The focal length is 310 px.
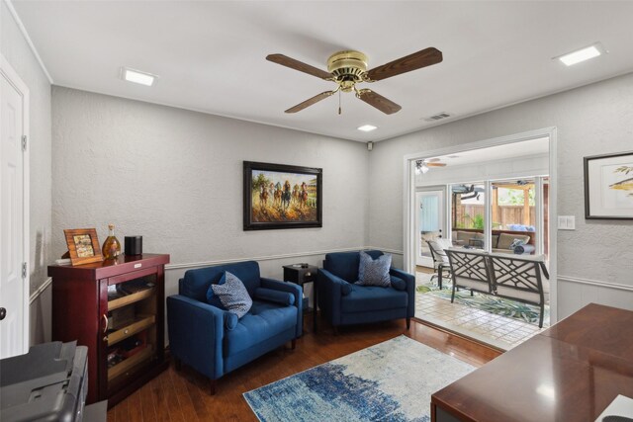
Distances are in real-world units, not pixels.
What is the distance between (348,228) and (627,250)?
116 inches

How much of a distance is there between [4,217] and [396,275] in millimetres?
3589

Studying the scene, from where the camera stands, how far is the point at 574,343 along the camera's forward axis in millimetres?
1445

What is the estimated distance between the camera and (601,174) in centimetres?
253

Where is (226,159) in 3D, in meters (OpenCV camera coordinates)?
(-1.01, -0.58, 3.47)

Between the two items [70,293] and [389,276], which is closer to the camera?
[70,293]

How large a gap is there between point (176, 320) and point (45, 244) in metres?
1.16

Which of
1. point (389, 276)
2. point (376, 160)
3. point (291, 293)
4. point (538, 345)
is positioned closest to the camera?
point (538, 345)

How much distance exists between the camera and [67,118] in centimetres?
263

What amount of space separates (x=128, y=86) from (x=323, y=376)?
3007 millimetres

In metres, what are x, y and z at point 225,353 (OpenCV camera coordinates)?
(-0.72, 1.13, 2.44)

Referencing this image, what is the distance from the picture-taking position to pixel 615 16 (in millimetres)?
1712

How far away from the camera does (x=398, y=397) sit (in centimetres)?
236

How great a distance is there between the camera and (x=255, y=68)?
7.66 ft

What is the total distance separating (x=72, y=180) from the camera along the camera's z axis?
2.65m

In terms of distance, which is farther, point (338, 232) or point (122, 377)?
point (338, 232)

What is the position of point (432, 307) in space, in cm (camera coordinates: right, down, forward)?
(171, 143, 454)

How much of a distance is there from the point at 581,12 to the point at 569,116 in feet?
4.34

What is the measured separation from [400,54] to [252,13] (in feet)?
3.36

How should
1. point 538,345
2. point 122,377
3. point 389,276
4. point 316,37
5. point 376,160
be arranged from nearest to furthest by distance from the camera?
point 538,345, point 316,37, point 122,377, point 389,276, point 376,160

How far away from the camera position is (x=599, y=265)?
2.56 meters

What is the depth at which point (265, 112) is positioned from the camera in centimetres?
334

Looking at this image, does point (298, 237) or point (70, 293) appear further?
point (298, 237)
